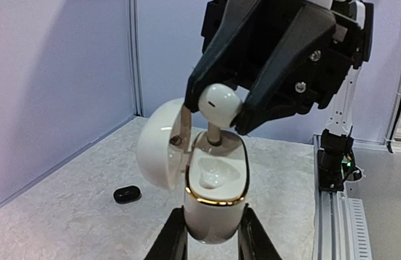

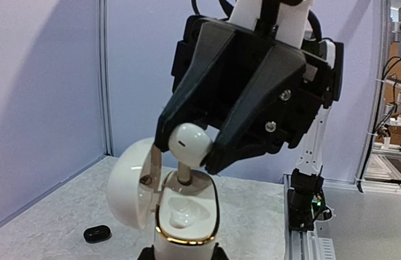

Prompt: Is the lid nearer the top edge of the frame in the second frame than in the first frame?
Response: No.

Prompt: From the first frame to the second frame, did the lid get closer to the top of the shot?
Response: No.

